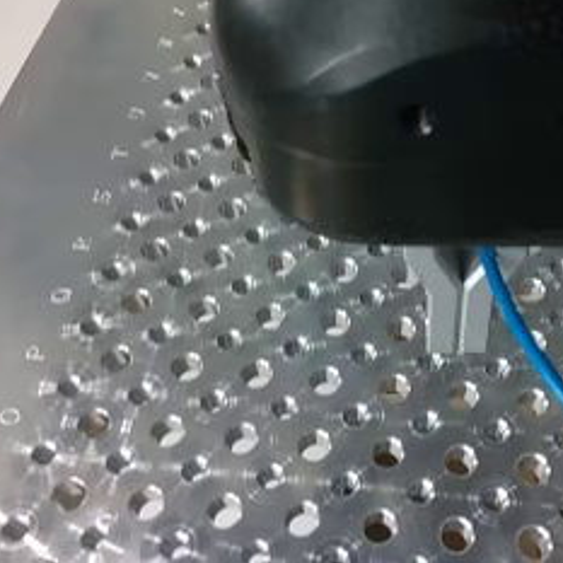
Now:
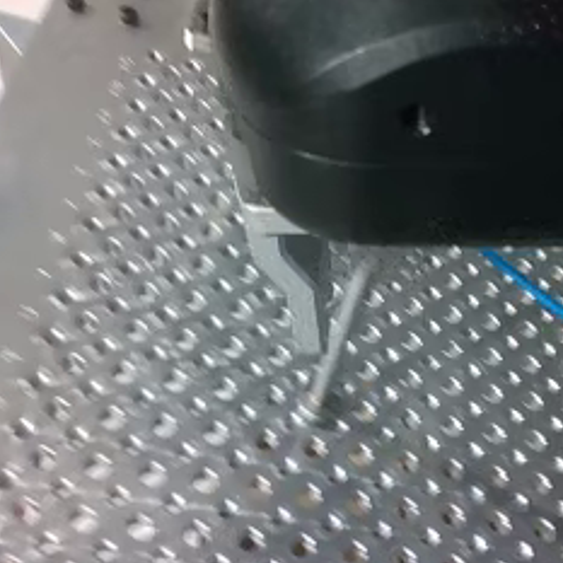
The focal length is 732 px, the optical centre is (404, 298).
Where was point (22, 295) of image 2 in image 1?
[130, 97]
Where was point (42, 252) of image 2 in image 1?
[148, 56]
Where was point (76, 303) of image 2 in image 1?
[187, 102]
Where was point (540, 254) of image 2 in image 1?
out of view
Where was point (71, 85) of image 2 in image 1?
out of view
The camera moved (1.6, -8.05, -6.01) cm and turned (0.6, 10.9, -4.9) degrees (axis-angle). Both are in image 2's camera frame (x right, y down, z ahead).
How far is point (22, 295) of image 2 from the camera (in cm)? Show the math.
Match in image 1: (130, 97)
Lens distortion: small
Without the rotation = (130, 97) rotated by (-0.6, -10.9, 4.9) degrees = (-21, 56)
Shift in y = 56 - 295 = -239 px
Pixels from centre = 56 - 298 = -242 px
Depth = (focal length * move down - pixels from centre * move ahead) / shift = (732 * (-8.05) - (-242) * (-6.01)) / (-239) = (-5892.6 - 1454.42) / (-239) = -7347.02 / (-239) = 30.7 cm
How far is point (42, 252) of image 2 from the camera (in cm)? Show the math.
Match in image 1: (148, 56)
Lens distortion: small
Without the rotation = (148, 56) rotated by (-0.6, -10.9, 4.9) degrees = (4, 15)
Shift in y = 15 - 252 = -237 px
Pixels from centre = 15 - 298 = -283 px
Depth = (focal length * move down - pixels from centre * move ahead) / shift = (732 * (-8.05) - (-283) * (-6.01)) / (-237) = (-5892.6 - 1700.83) / (-237) = -7593.43 / (-237) = 32.0 cm
